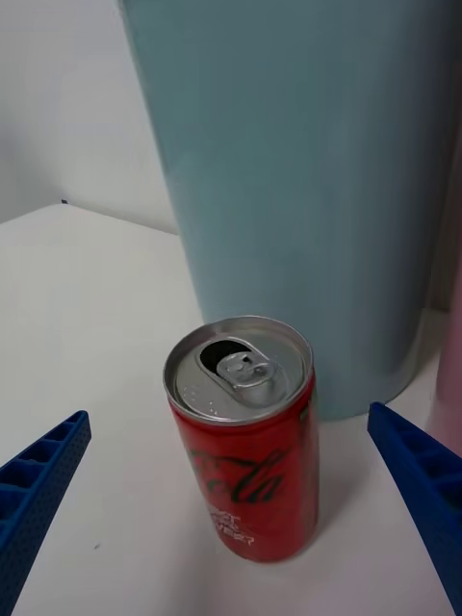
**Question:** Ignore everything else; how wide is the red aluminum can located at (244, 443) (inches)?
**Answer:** Around 1.8 inches, I'd say.

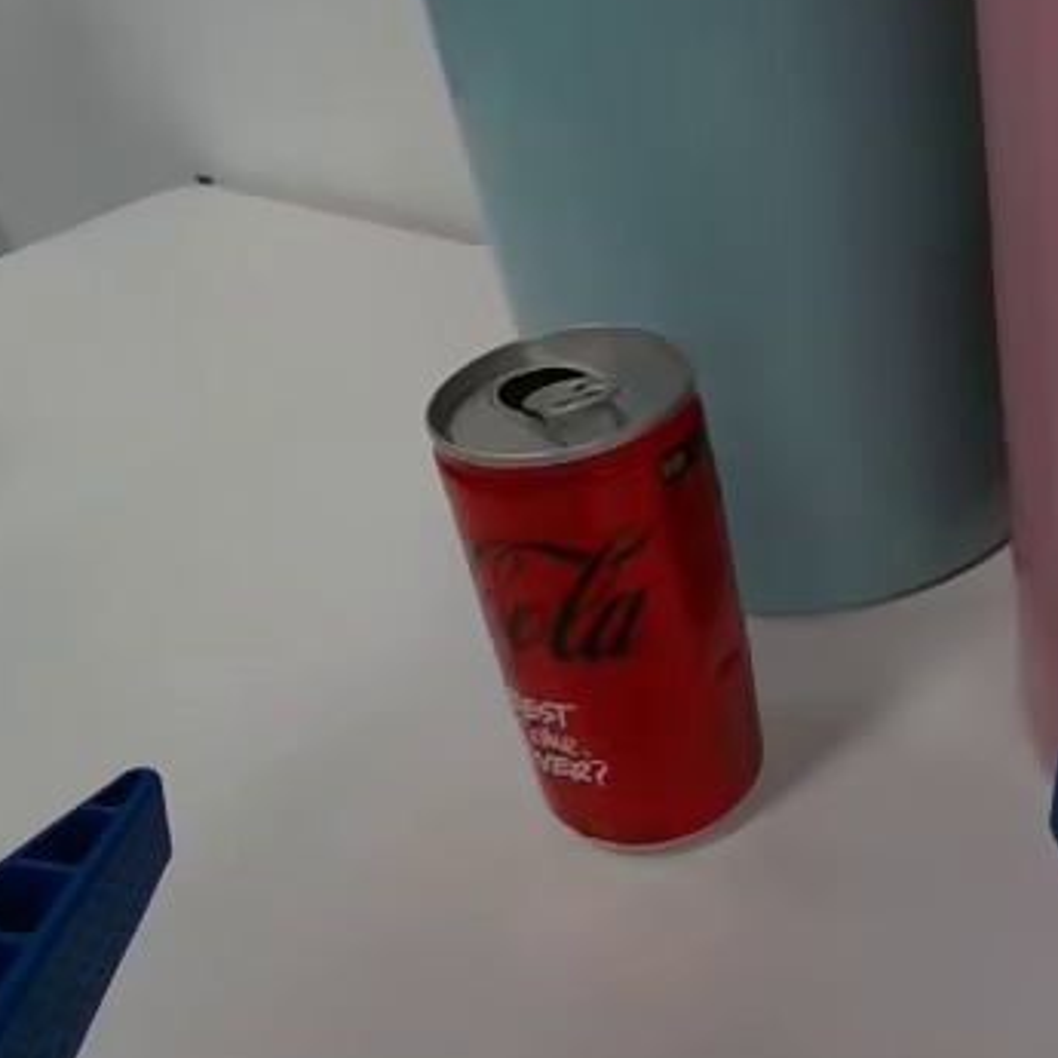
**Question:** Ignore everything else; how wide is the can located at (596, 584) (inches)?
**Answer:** Around 1.9 inches, I'd say.

